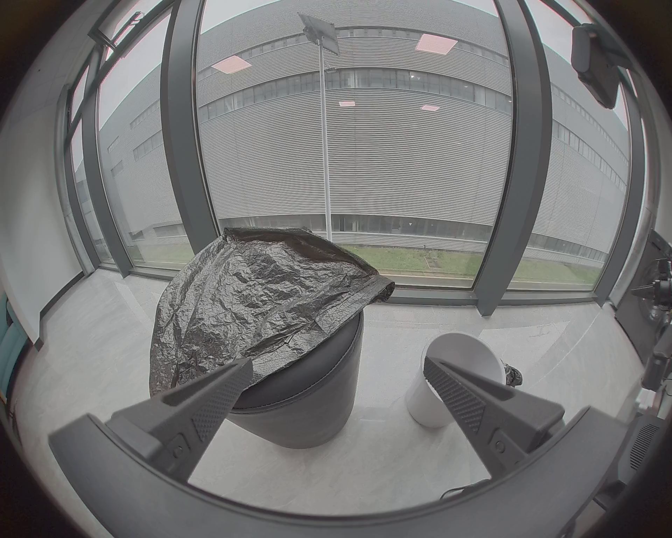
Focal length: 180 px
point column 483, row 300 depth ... 752 millimeters
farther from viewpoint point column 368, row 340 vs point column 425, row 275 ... Point column 425, row 275
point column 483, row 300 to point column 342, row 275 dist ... 888 millimeters
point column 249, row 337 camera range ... 198 millimeters
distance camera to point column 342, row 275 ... 265 millimeters
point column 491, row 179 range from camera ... 578 millimeters
